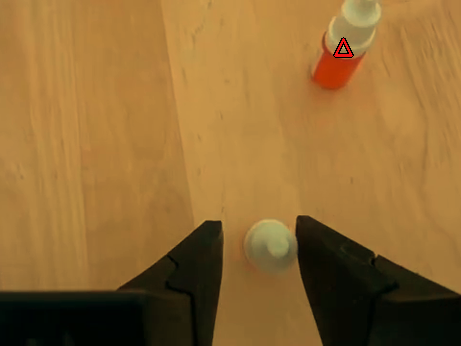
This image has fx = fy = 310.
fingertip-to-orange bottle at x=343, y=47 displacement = Right by 3.3 cm, up by 6.0 cm, forward by 3.3 cm
